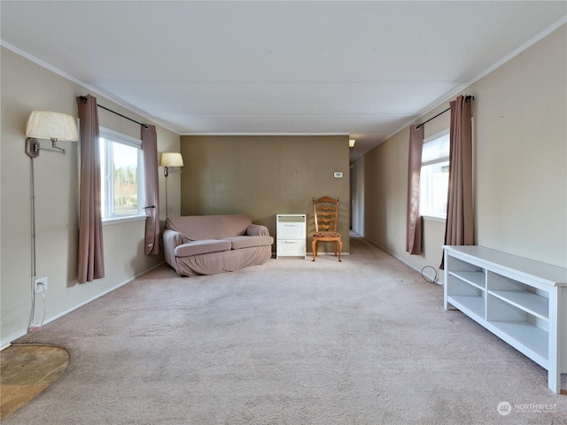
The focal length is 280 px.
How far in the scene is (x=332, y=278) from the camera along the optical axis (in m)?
3.86

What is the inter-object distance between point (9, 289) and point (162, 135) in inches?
127

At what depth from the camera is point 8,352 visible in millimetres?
2025

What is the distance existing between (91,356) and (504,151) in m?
3.64

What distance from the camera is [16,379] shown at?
5.62ft

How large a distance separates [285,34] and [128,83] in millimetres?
1883

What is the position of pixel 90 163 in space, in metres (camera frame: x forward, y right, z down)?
(2.81, -1.94, -0.50)

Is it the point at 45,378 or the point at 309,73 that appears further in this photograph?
the point at 309,73

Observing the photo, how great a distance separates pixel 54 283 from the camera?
2576 millimetres

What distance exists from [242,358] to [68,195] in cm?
231

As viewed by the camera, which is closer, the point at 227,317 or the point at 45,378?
the point at 45,378

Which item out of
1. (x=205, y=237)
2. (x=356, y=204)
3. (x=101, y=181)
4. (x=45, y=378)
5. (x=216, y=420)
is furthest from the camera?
(x=356, y=204)

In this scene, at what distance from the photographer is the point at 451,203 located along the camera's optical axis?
3.00 metres

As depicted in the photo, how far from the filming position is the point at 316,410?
56.3 inches

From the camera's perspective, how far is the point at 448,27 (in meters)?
1.97

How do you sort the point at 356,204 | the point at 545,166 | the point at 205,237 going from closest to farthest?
the point at 545,166 < the point at 205,237 < the point at 356,204

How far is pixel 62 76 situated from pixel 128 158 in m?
1.30

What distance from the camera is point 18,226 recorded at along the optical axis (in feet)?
7.32

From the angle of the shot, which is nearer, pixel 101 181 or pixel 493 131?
pixel 493 131

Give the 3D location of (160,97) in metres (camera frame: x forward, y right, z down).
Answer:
(3.40, -1.49, -1.40)

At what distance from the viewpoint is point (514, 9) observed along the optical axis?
1772 millimetres

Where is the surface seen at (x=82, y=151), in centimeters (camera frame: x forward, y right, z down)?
(279, -201, -61)

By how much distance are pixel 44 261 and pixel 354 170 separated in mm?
8337
